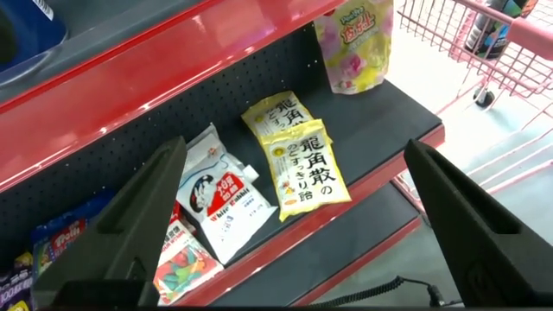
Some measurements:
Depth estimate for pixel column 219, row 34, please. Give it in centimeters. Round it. 18 cm
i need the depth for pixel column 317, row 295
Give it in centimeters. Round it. 85 cm
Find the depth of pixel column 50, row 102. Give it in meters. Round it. 0.16 m
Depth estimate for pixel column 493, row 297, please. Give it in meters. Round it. 0.08 m
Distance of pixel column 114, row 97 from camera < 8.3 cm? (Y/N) N
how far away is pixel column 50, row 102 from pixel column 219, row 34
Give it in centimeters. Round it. 11 cm
